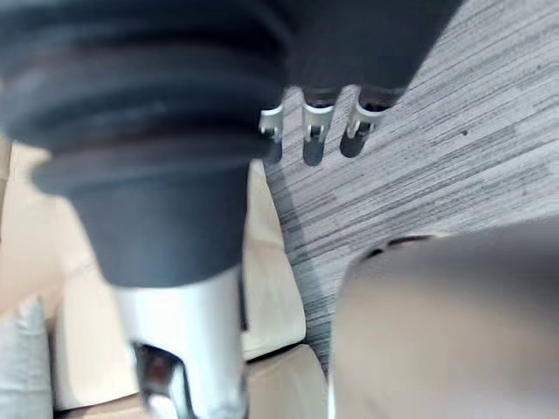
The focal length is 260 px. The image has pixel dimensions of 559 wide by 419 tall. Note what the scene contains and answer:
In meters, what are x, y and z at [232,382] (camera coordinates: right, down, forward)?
(-0.012, 0.047, 0.076)

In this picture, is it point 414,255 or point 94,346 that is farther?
point 94,346

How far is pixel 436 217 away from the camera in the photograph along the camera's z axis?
1.753 feet

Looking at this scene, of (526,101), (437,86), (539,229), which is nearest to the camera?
(539,229)

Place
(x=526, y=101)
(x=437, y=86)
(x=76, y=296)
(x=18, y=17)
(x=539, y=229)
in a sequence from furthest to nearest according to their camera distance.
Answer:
(x=437, y=86), (x=526, y=101), (x=76, y=296), (x=539, y=229), (x=18, y=17)

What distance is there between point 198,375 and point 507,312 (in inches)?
3.21

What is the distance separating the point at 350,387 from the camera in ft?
0.299

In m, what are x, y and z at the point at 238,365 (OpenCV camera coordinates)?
(-0.011, 0.044, 0.079)

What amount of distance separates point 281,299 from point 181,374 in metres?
0.419

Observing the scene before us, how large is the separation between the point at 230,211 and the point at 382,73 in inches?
2.58

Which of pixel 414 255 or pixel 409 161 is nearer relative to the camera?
pixel 414 255

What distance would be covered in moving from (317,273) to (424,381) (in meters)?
0.552

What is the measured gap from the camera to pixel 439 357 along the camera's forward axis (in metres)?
0.074

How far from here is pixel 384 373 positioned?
82 mm

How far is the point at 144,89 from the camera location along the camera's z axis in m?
0.046

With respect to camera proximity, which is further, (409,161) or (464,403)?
(409,161)

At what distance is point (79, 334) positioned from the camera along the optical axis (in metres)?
0.402

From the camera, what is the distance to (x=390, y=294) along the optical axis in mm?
92

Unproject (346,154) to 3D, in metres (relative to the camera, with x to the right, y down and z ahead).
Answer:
(0.050, -0.046, 0.179)

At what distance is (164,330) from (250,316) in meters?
0.330

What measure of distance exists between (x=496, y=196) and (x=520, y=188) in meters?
0.040

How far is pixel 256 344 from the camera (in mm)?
366

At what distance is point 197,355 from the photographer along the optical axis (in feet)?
0.207
